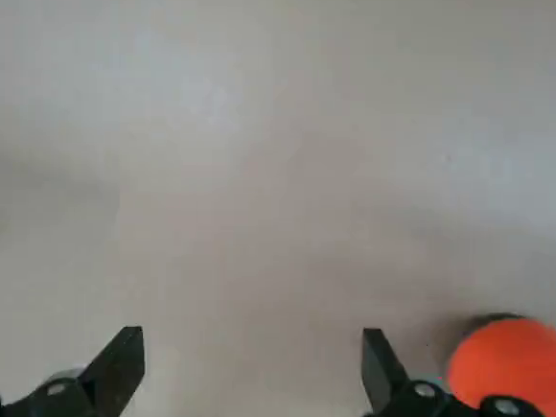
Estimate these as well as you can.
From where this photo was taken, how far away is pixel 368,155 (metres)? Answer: Somewhere near 0.521 metres.
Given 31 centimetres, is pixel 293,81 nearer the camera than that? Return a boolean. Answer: False
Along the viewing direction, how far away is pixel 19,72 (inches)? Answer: Depth: 20.7 inches.
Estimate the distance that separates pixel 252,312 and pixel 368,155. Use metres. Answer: They're about 0.288 metres apart.
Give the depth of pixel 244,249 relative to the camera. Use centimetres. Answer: Close to 55.0 centimetres.
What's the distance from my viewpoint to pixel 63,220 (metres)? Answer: Around 0.558 metres.
